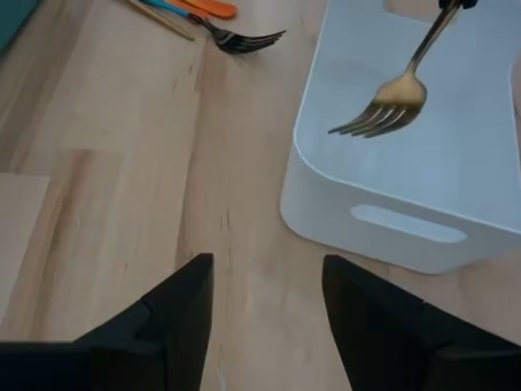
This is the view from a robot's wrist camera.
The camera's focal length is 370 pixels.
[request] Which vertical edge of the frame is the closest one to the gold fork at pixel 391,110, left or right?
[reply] right
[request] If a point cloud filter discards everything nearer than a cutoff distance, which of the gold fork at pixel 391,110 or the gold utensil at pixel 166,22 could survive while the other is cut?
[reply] the gold utensil
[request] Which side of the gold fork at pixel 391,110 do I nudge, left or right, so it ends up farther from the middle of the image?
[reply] left
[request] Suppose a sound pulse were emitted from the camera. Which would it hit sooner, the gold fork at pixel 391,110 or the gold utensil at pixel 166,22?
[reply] the gold fork
